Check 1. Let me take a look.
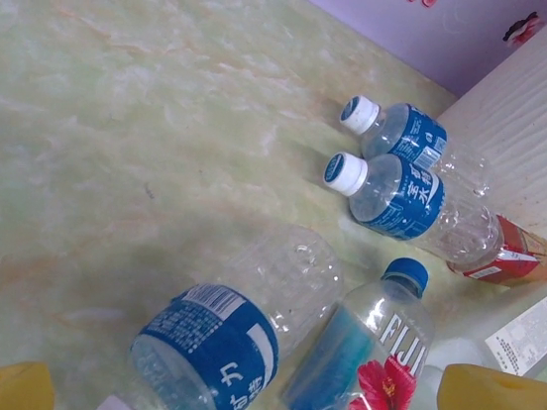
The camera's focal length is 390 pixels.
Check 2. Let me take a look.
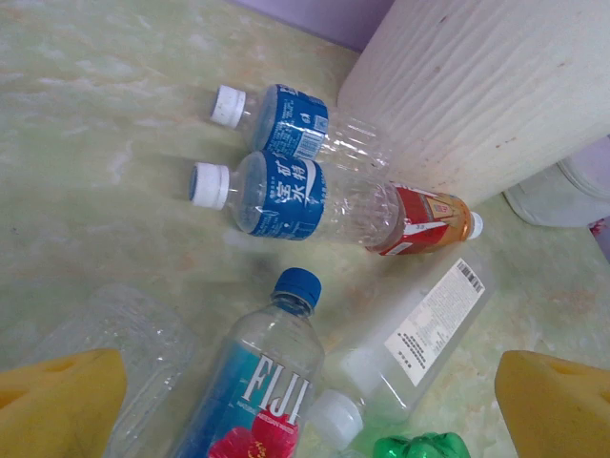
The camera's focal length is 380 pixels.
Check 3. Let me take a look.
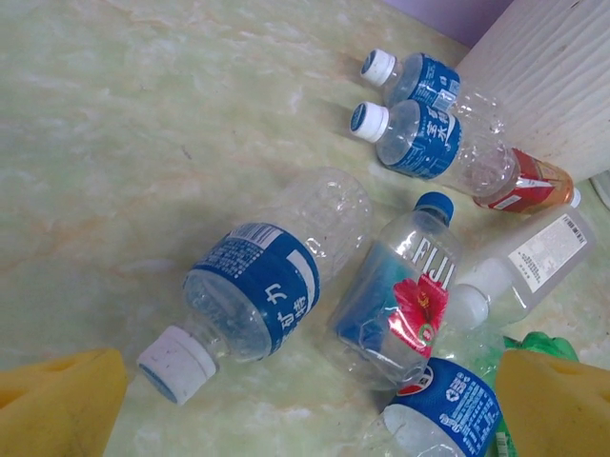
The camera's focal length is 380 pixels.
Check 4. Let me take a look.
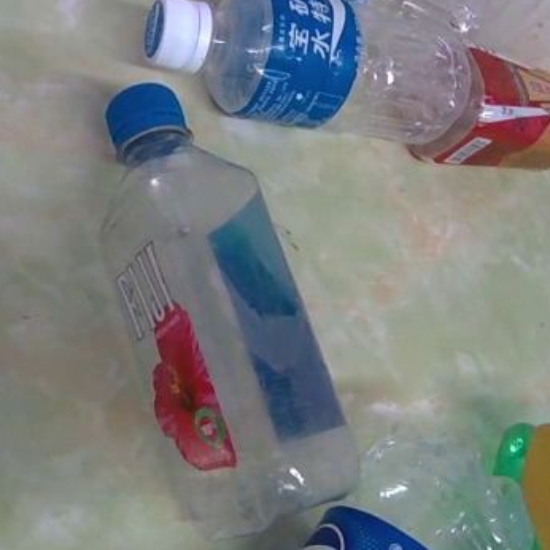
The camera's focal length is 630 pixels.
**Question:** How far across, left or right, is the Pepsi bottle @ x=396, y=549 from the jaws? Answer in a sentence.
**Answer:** To line the gripper up with the Pepsi bottle @ x=396, y=549, it needs to move 5.6 centimeters to the right.

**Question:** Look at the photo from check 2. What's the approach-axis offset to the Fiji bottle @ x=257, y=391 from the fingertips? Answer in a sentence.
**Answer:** Moving straight along its axis, the tool tip reaches the level of the Fiji bottle @ x=257, y=391 after 5.6 centimeters.

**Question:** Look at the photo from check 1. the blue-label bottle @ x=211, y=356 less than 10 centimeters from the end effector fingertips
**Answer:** Yep.

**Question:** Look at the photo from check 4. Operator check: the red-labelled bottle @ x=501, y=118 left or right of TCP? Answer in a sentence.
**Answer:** For alignment with the red-labelled bottle @ x=501, y=118, the direction of travel is right.

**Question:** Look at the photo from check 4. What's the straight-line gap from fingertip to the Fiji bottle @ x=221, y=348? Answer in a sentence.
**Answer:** The gap between the jaw tips and the Fiji bottle @ x=221, y=348 is about 9.5 centimeters.

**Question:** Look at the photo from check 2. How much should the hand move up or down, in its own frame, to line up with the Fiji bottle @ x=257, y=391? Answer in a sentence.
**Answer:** In tool coordinates, the vertical delta from the gripper's pointing axis to the Fiji bottle @ x=257, y=391 is 9.2 centimeters down.

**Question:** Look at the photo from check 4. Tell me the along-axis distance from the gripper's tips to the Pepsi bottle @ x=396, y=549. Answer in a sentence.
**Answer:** Along the gripper's pointing direction, the Pepsi bottle @ x=396, y=549 lies ahead of the fingertips by 4.7 centimeters.

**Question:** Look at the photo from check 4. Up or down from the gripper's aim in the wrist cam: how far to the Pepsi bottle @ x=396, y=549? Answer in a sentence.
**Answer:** The gripper's vertical error to the Pepsi bottle @ x=396, y=549, expressed in its own frame, is 10.5 centimeters down.

